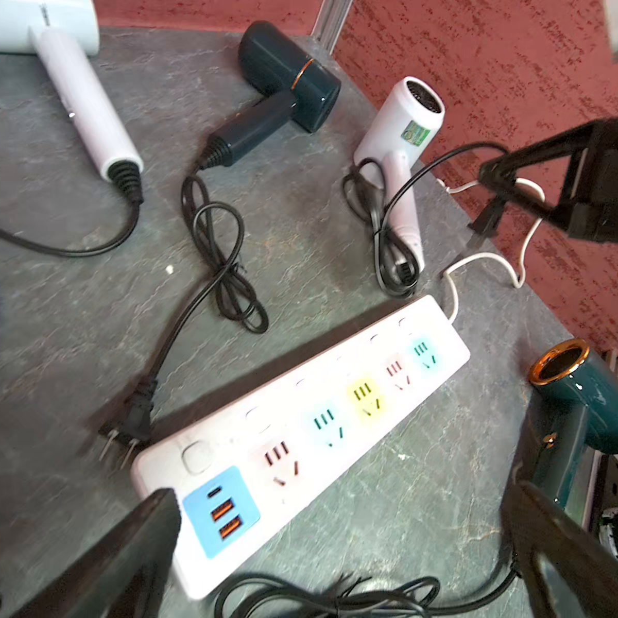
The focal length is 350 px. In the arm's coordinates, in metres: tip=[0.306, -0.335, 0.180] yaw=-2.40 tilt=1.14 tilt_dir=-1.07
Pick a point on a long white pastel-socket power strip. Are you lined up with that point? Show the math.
Long white pastel-socket power strip: at (366, 398)
Where the gripper would land, going straight down: (232, 536)
Gap right in the image: about 0.091 m
Gap up in the image: about 0.090 m
Image right, in the arm's axes = (cos(yaw), sin(yaw)) = (cos(-2.40), sin(-2.40)) = (-0.737, -0.675)
Image up, in the arm's axes = (-sin(yaw), cos(yaw)) = (0.675, -0.737)
Move = gap right * image right + gap up * image up = 0.091 * (-0.737, -0.675) + 0.090 * (0.675, -0.737) = (-0.006, -0.128) m
Target = tip + move = (0.306, -0.335) + (-0.006, -0.128) = (0.300, -0.463) m
Distance to move = sqrt((-0.006)^2 + (-0.128)^2) = 0.128 m
Lined up (within 0.02 m)? 0.128 >= 0.02, so no
